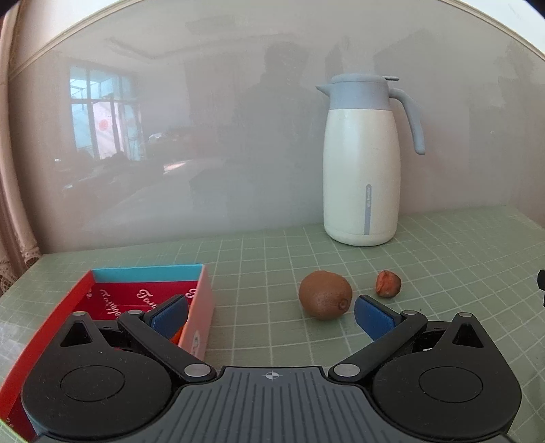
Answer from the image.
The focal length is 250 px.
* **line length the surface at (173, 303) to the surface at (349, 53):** 0.479 m
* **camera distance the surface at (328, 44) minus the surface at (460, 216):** -0.082 m
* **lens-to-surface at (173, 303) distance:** 0.111 m
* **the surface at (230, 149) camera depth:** 0.430 m
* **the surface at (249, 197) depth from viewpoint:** 0.466 m
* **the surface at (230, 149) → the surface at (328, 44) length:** 0.270 m
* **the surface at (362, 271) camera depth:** 0.321 m
